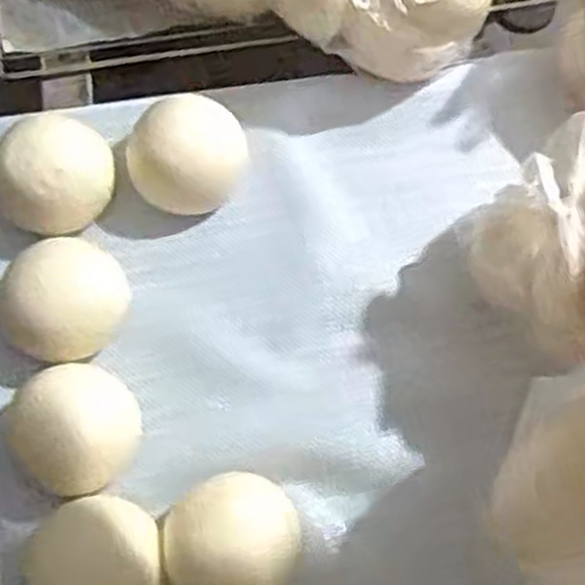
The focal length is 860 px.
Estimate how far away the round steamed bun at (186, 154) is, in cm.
65.2
